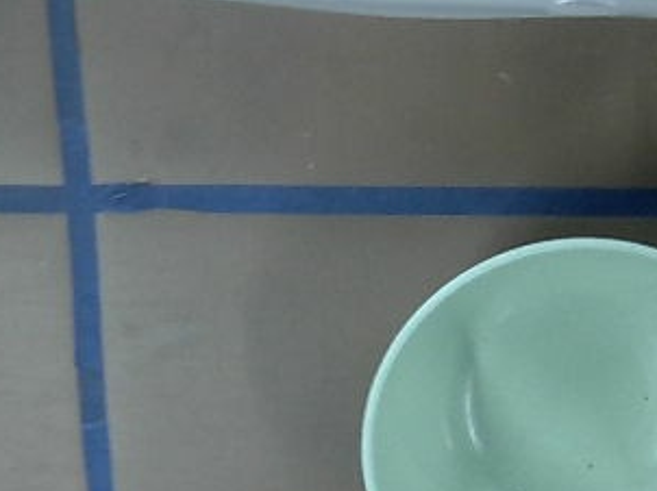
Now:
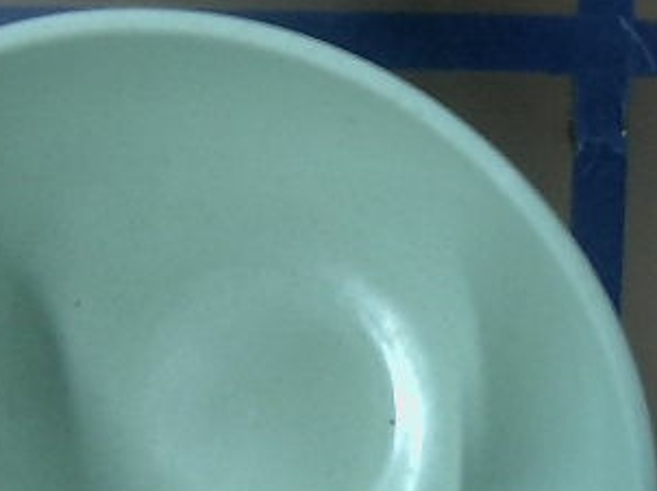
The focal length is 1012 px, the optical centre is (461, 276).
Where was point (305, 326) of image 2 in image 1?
[603, 350]
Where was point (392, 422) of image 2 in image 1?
[646, 398]
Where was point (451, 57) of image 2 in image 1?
out of view
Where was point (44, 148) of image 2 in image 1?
[504, 278]
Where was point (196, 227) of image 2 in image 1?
[552, 301]
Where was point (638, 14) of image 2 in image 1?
out of view
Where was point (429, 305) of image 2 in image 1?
out of view
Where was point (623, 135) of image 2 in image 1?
out of view
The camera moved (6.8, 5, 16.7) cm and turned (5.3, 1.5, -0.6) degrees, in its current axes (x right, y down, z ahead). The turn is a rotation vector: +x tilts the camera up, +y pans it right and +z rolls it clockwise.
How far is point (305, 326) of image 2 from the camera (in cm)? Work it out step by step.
In image 1: (603, 350)
Lens distortion: small
With the camera's turn undone = (603, 350) rotated by (-5.3, -1.5, 0.6) degrees = (576, 446)
Shift in x = 576 - 305 = 271 px
Pixels from centre = 576 - 461 = 115 px
Depth = (focal length · move right - pixels from centre · move ahead) / shift = (1012 · 6.8 - 115 · 16.7) / 271 = (6881.6 - 1920.5) / 271 = 4961.1 / 271 = 18.3 cm
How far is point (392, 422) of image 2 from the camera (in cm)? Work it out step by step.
In image 1: (646, 398)
Lens distortion: small
With the camera's turn undone = (646, 398) rotated by (-5.3, -1.5, 0.6) degrees = (620, 495)
Shift in x = 620 - 392 = 228 px
Pixels from centre = 620 - 461 = 159 px
Depth = (focal length · move right - pixels from centre · move ahead) / shift = (1012 · 6.8 - 159 · 16.7) / 228 = (6881.6 - 2655.3) / 228 = 4226.3 / 228 = 18.5 cm
